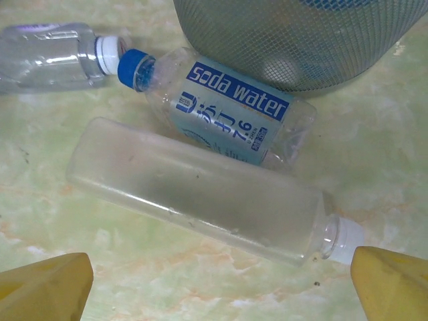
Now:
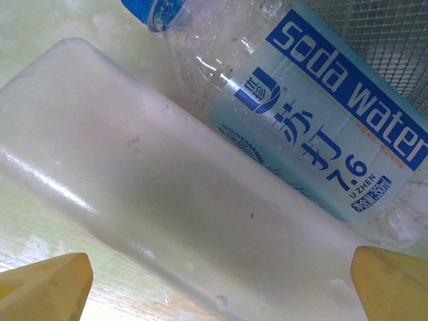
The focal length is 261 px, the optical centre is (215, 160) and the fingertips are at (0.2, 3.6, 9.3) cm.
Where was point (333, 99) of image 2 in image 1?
[225, 96]
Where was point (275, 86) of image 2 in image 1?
[193, 98]
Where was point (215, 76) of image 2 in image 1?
[165, 102]
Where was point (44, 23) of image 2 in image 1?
[84, 112]
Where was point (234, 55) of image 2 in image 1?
[171, 89]
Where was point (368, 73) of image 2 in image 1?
[244, 79]
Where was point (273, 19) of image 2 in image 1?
[188, 68]
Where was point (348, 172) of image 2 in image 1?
[241, 129]
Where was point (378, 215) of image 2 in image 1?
[267, 150]
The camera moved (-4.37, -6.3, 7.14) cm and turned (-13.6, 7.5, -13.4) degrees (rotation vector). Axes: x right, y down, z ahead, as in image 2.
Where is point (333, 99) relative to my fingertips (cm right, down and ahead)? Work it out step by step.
In image 1: (225, 96)
Lens distortion: small
With the camera's turn undone = (225, 96) rotated by (13.6, -7.5, 13.4) degrees = (214, 26)
Disparity in x = 214 − 333 = -119 px
Pixels from centre = 214 − 215 = -1 px
Depth = (focal length × move right − pixels from centre × move ahead) / disparity = (261 × (-4.37) − (-1) × 7.14) / (-119) = (-1140.57 − (-7.14)) / (-119) = -1133.43 / (-119) = 9.5 cm
Right of the camera = (x − centre x) × depth / focal length = (333 − 215) × 9.5 / 261 = 4.3 cm
Down from the camera = (y − centre y) × depth / focal length = (99 − 160) × 9.5 / 261 = -2.2 cm
Offset = (right, down, depth) − fingertips = (4.3, -2.2, 9.5) − (0.2, 3.6, 9.3) = (4.1, -5.8, 0.2) cm
Between the fingers? no
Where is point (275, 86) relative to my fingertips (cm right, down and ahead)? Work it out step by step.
In image 1: (193, 98)
Lens distortion: small
With the camera's turn undone = (193, 98) rotated by (13.6, -7.5, 13.4) degrees = (179, 18)
Disparity in x = 179 − 275 = -96 px
Pixels from centre = 179 − 215 = -36 px
Depth = (focal length × move right − pixels from centre × move ahead) / disparity = (261 × (-4.37) − (-36) × 7.14) / (-96) = (-1140.57 − (-257.04)) / (-96) = -883.53 / (-96) = 9.2 cm
Right of the camera = (x − centre x) × depth / focal length = (275 − 215) × 9.2 / 261 = 2.1 cm
Down from the camera = (y − centre y) × depth / focal length = (86 − 160) × 9.2 / 261 = -2.6 cm
Offset = (right, down, depth) − fingertips = (2.1, -2.6, 9.2) − (0.2, 3.6, 9.3) = (1.9, -6.2, -0.1) cm
Between the fingers? no
